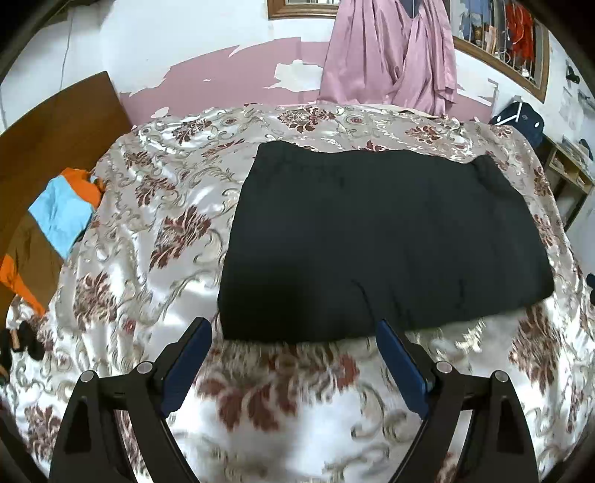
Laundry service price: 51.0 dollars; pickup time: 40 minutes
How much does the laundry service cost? 51.0 dollars
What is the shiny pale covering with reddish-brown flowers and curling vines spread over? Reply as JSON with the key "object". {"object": "bed"}
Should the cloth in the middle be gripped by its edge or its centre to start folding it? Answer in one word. Edge
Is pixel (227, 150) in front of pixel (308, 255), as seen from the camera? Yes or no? no
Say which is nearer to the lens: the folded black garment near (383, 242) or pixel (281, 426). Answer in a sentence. Between the folded black garment near (383, 242) and pixel (281, 426), the one that comes first in depth is pixel (281, 426).
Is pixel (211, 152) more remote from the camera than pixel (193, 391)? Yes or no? yes
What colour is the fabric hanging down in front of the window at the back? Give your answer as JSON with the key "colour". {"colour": "pink"}
